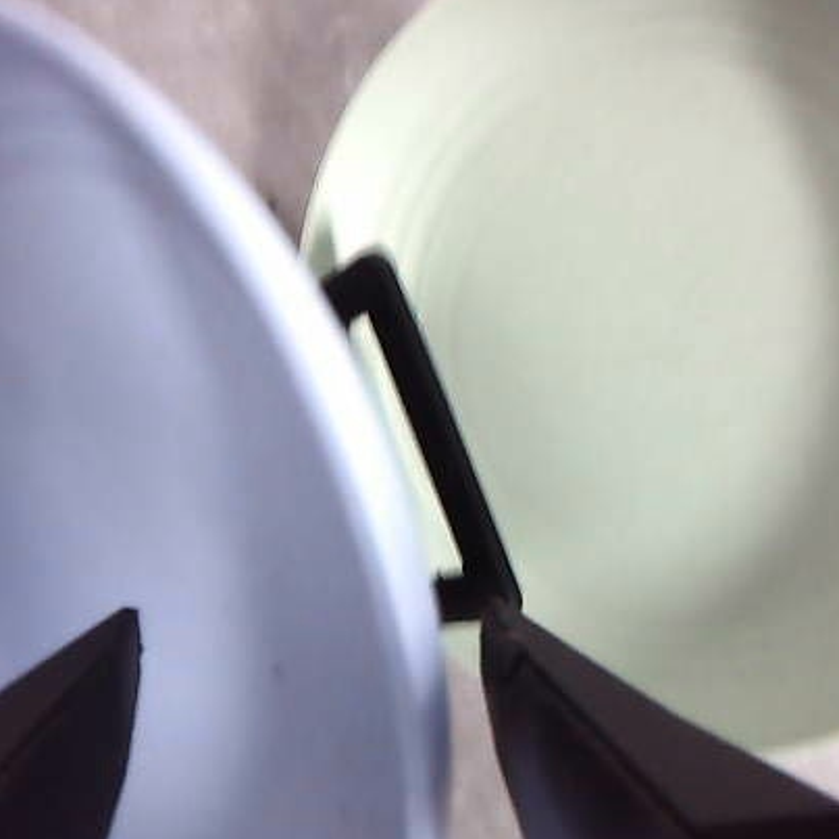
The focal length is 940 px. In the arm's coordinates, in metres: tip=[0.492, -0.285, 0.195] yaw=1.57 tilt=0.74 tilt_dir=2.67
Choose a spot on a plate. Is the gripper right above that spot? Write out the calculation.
Plate: at (67, 400)
Spot straight below the gripper: (231, 683)
Offset right in the image ≈ -0.027 m
Offset up in the image ≈ 0.052 m
Image right, in the arm's axes = (cos(yaw), sin(yaw)) = (cos(1.57), sin(1.57)) = (0.001, 1.000)
Image up, in the arm's axes = (-sin(yaw), cos(yaw)) = (-1.000, 0.001)
Move = offset right · image right + offset up · image up = -0.027 · (0.001, 1.000) + 0.052 · (-1.000, 0.001) = (-0.052, -0.027) m
Target = tip + move = (0.492, -0.285) + (-0.052, -0.027) = (0.440, -0.312) m
Length of the move = √((-0.052)² + (-0.027)²) = 0.059 m
Lined up (within 0.02 m)? 0.059 ≥ 0.02, so no
